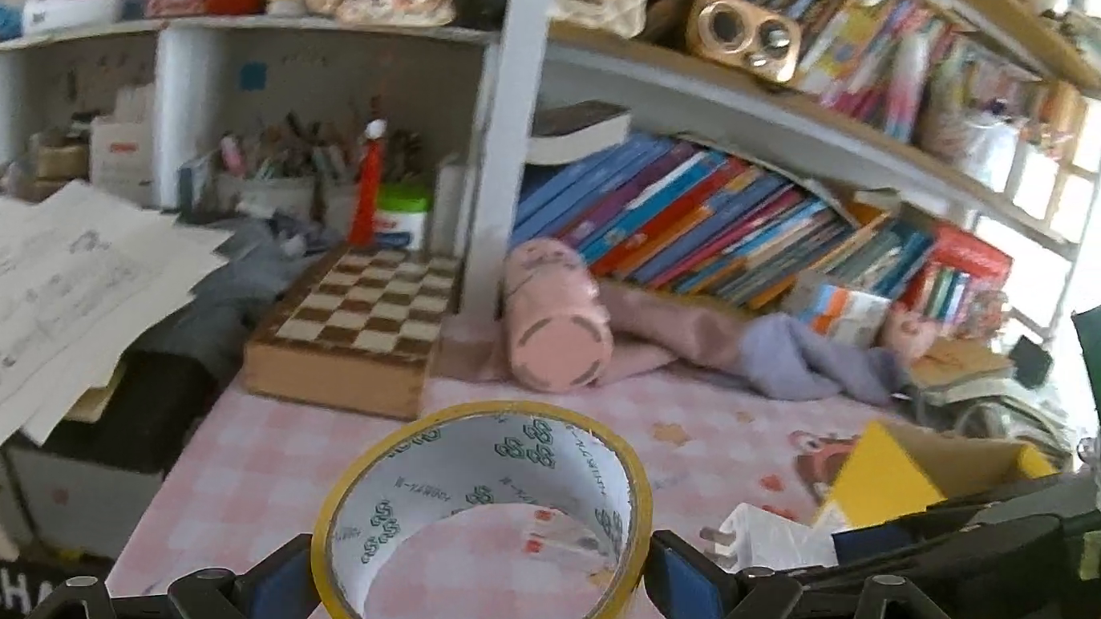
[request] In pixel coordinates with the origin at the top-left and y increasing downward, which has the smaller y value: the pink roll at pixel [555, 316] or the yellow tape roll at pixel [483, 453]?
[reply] The pink roll
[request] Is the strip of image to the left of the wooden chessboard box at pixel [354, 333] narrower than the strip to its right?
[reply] Yes
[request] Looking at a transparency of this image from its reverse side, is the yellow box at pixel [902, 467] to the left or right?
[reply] Left
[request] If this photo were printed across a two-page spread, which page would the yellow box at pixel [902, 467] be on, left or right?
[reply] Right
